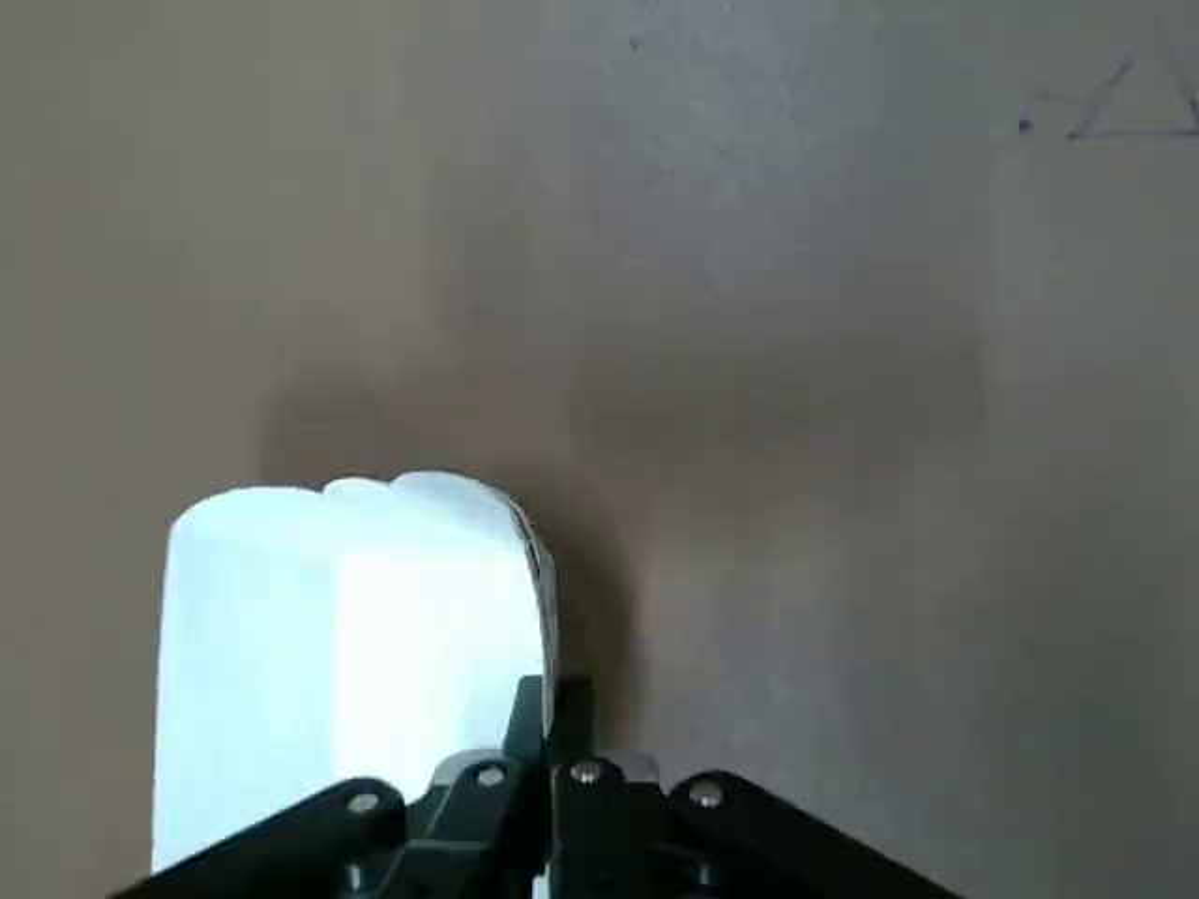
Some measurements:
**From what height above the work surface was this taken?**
16.8 centimetres

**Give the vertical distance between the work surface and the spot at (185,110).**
0.0 centimetres

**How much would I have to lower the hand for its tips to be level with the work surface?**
3.2 centimetres

